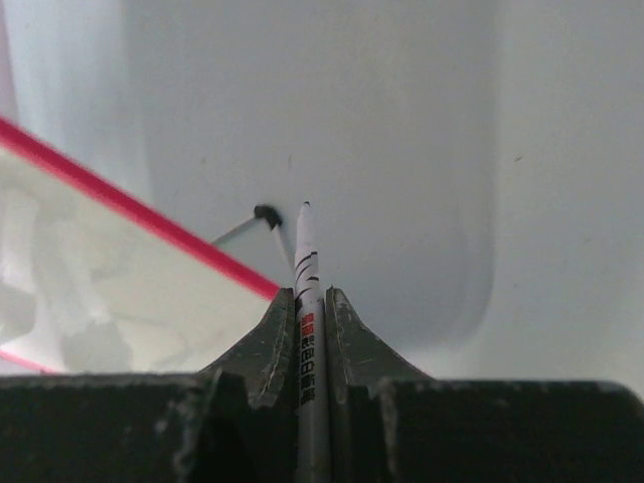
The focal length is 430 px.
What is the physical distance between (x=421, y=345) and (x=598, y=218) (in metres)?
0.117

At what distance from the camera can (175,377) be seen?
0.112 feet

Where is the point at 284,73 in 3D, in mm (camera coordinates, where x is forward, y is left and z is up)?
(291, 26, 113)

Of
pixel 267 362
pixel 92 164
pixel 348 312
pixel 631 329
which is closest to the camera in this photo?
pixel 267 362

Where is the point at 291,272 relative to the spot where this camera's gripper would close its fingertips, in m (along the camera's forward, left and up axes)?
(0.172, 0.020, -0.005)

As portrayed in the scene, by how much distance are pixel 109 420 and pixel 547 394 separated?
0.033 metres

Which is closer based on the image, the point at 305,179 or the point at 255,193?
the point at 305,179

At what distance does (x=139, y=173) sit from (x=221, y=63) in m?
0.179

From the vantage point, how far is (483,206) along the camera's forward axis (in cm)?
21.8

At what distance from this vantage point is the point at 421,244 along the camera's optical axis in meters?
0.245

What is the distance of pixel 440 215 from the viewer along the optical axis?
0.235 m

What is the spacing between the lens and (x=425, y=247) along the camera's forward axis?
0.802 feet

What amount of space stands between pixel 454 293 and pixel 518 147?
3.26 inches

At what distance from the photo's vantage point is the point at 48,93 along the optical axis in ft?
1.907

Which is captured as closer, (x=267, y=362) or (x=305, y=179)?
(x=267, y=362)

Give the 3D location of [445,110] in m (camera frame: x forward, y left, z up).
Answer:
(0.222, -0.063, 0.067)

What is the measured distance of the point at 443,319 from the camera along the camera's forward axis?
0.804ft

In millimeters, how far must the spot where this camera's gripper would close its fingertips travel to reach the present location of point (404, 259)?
117

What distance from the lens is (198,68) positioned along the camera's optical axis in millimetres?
352

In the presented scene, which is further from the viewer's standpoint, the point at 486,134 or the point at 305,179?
the point at 305,179

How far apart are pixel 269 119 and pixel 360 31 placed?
9.2 cm

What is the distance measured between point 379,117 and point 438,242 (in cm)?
7.8

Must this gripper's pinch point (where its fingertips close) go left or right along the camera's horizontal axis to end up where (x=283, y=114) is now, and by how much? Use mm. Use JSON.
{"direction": "left", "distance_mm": 24}

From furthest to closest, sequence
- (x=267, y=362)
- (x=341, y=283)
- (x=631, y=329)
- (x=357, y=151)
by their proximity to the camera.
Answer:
(x=341, y=283)
(x=357, y=151)
(x=631, y=329)
(x=267, y=362)

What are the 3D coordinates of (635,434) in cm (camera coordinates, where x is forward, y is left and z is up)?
(3.2, -2.3, -1.4)

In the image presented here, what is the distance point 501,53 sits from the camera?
0.199 meters

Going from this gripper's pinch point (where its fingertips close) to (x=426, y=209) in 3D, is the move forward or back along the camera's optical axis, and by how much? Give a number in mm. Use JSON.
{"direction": "forward", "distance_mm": 90}
